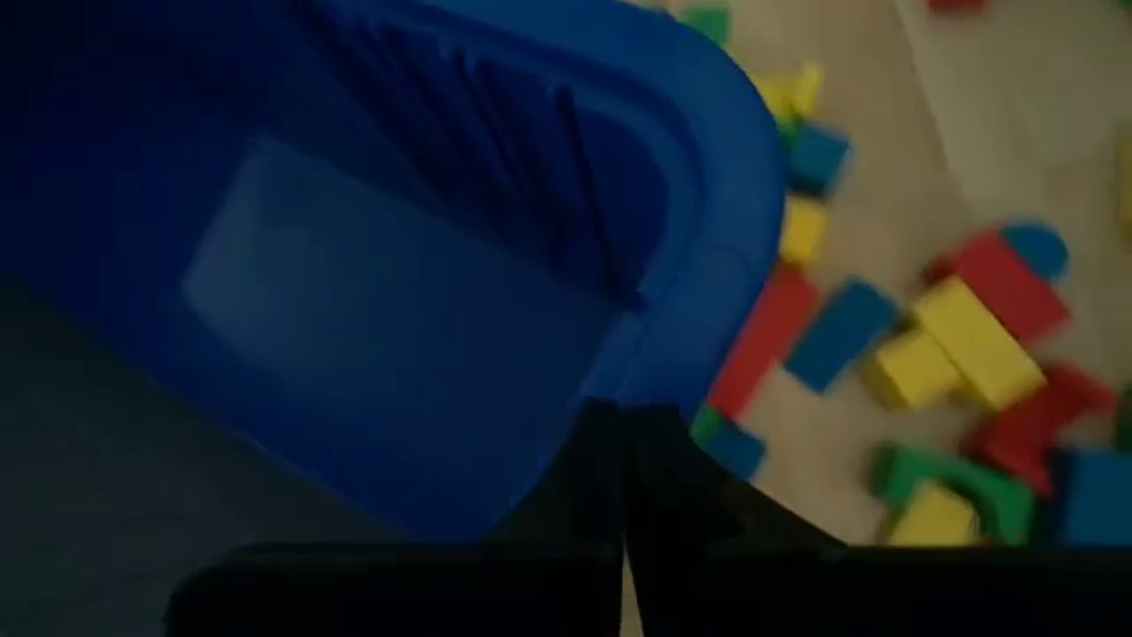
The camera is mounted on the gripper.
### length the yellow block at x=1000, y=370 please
around 7.0 cm

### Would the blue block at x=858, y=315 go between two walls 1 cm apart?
nope

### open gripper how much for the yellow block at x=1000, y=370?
around 3.0 cm

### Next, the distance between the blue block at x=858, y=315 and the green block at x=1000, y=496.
around 11.3 cm

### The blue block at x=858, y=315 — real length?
around 6.7 cm

